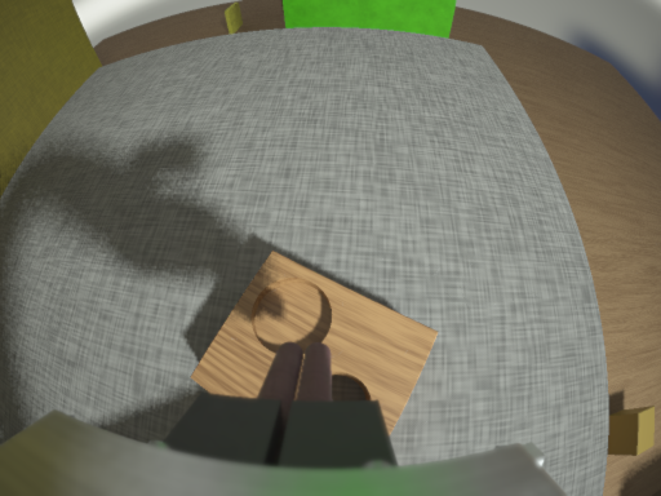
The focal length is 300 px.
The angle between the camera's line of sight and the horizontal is 62 deg.
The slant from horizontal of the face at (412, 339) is 0 deg.
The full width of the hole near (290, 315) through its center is 4 centimetres.
